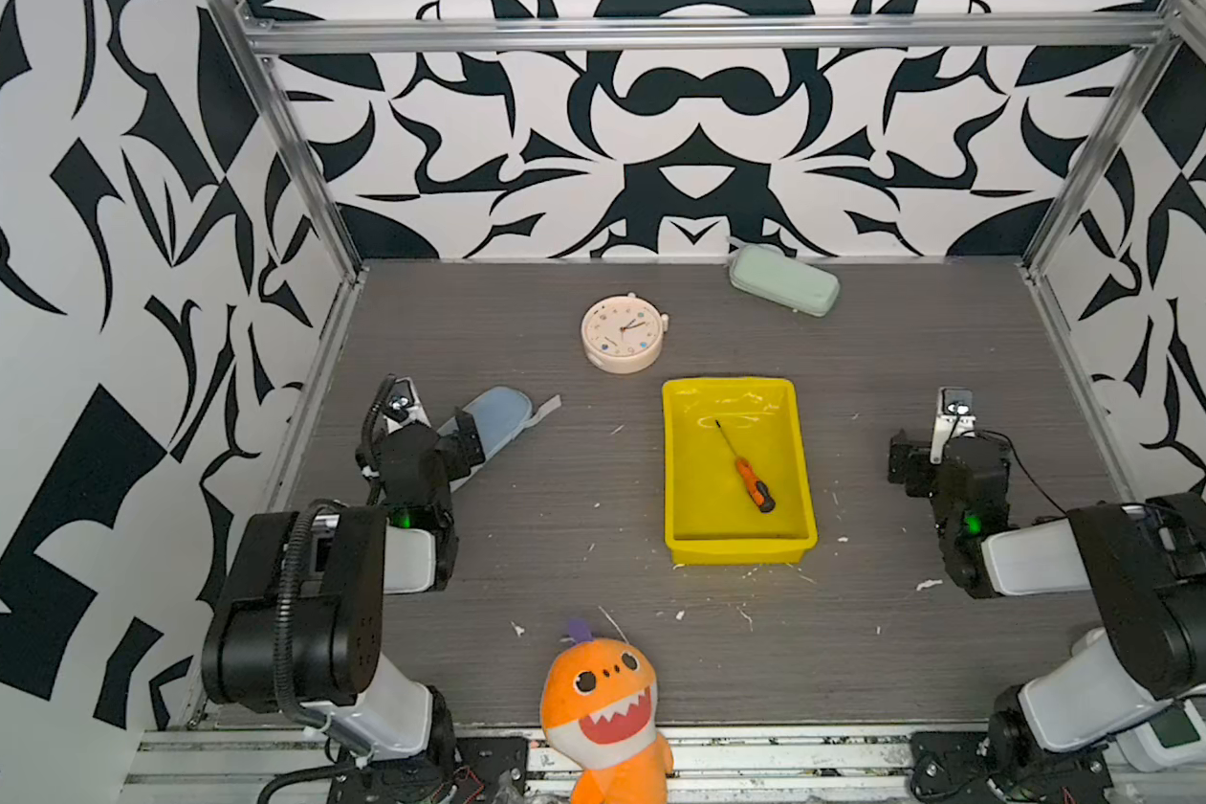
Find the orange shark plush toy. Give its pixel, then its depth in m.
(598, 699), 0.715 m
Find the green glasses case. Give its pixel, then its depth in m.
(808, 290), 1.168 m
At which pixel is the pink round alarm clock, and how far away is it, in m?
(623, 334), 1.107 m
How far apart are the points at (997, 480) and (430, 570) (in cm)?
56.6
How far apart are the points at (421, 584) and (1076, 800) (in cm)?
68.7
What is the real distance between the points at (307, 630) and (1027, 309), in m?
1.146
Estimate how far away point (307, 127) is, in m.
1.076
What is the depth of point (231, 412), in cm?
95.9
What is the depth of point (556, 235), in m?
1.251
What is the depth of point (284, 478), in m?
1.038
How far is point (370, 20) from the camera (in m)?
0.955
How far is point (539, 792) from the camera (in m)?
0.743
